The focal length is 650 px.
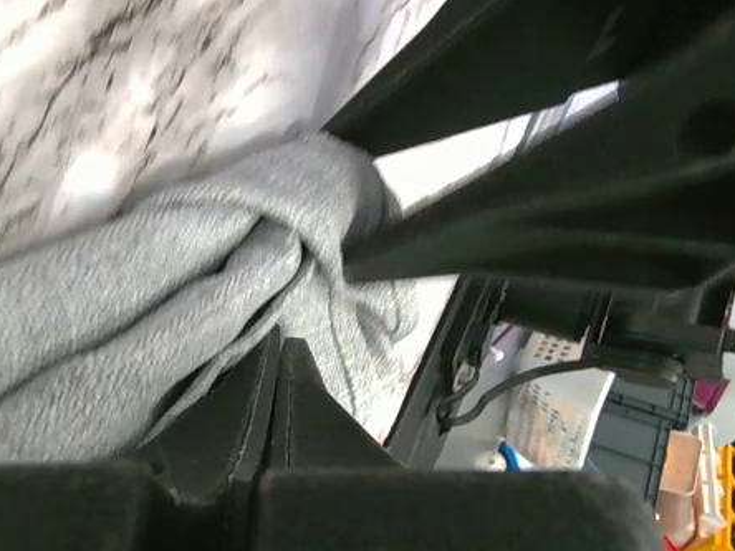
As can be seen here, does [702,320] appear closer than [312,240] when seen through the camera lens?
No

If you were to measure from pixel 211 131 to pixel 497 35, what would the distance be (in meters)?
0.061

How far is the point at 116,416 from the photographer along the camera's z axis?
0.320 feet

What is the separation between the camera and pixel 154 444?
0.083 meters

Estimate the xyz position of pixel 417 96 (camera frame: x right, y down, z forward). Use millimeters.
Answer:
(11, -40, 145)

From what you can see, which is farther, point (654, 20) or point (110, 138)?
point (654, 20)

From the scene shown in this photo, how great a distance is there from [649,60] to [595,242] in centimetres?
5.2

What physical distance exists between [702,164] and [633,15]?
0.061 meters

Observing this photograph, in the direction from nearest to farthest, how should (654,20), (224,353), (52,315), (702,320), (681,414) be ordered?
1. (52,315)
2. (224,353)
3. (654,20)
4. (702,320)
5. (681,414)

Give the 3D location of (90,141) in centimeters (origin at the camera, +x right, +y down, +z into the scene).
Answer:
(-4.1, -2.0, 9.2)

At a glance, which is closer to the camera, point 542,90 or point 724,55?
point 724,55

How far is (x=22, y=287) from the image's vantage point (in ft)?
0.272

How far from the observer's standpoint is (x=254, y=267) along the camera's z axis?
4.78 inches

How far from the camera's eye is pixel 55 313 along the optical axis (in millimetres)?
87

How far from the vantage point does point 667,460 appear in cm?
236.7

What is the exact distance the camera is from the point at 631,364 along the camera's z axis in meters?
0.402

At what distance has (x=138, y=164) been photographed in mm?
103

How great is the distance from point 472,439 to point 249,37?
1.820 feet

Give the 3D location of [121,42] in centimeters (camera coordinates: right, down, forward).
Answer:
(-3.6, -3.5, 9.3)

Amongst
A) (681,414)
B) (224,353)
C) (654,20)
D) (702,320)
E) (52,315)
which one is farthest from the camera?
(681,414)

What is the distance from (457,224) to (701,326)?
306mm

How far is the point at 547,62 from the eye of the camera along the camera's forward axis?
0.147 m

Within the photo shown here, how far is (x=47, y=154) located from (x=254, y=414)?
0.047 m
